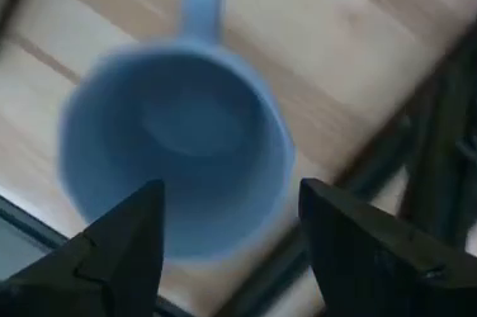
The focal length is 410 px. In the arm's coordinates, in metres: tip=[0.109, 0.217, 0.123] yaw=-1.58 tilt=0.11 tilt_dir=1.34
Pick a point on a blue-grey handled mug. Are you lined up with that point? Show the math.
Blue-grey handled mug: pixel (173, 119)
Spot straight below the gripper: (235, 91)
Gap right in the image: about -0.032 m
Gap up in the image: about -0.016 m
Image right, in the arm's axes = (cos(yaw), sin(yaw)) = (cos(-1.58), sin(-1.58)) = (-0.009, -1.000)
Image up, in the arm's axes = (-sin(yaw), cos(yaw)) = (1.000, -0.009)
Move = gap right * image right + gap up * image up = -0.032 * (-0.009, -1.000) + (-0.016) * (1.000, -0.009) = (-0.016, 0.032) m
New position = tip + move = (0.109, 0.217) + (-0.016, 0.032) = (0.093, 0.249) m
Length of the move = sqrt((-0.016)^2 + 0.032^2) = 0.036 m
Lined up (within 0.02 m)? 0.036 >= 0.02, so no
